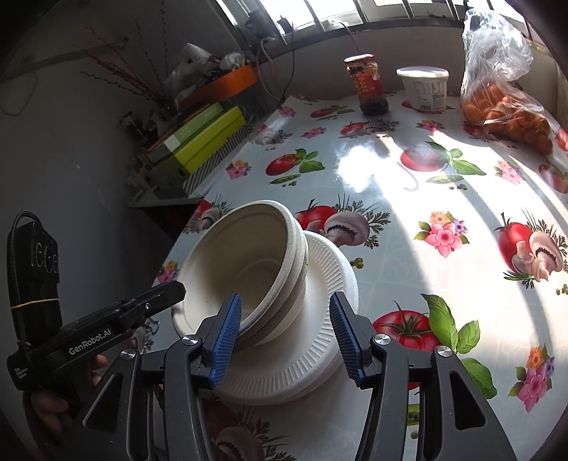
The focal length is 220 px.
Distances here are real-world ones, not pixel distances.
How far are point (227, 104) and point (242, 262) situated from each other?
0.609 m

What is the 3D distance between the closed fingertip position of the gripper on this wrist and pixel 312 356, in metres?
0.046

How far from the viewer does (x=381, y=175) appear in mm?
263

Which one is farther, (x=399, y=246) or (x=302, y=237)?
(x=399, y=246)

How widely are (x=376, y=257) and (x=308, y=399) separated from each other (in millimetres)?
142

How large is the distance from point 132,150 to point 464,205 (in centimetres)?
124.6

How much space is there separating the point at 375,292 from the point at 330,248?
57 millimetres

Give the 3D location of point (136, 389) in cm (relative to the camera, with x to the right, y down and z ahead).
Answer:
(-5.0, 5.1, 4.9)

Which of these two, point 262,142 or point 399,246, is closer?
point 399,246

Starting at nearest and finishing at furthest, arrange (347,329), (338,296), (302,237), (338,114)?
(347,329) < (338,296) < (302,237) < (338,114)

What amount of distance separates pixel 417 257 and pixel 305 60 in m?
0.676

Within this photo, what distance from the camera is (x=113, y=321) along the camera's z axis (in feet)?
0.314

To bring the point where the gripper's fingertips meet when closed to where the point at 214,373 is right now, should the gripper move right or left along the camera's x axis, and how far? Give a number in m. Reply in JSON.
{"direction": "left", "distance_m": 0.026}

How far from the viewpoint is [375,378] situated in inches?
2.47

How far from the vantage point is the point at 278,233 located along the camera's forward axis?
186 mm

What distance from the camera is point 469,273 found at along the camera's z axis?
13.9cm

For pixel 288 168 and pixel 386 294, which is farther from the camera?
pixel 288 168

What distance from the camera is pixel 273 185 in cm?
35.7

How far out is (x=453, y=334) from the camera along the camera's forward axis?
120 mm

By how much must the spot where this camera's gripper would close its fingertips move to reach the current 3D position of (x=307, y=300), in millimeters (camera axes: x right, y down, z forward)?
(18, 12, 43)

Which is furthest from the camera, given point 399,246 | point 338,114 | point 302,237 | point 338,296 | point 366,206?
point 338,114

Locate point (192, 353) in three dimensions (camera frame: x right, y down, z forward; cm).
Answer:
(-3.5, 4.3, 7.0)

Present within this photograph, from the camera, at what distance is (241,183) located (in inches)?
16.30

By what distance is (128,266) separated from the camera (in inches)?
35.44

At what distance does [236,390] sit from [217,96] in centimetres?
73.1

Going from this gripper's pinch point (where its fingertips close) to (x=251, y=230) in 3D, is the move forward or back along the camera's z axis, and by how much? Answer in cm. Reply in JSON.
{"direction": "forward", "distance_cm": 7.4}

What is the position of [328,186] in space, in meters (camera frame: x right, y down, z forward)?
(0.063, -0.076, 0.294)
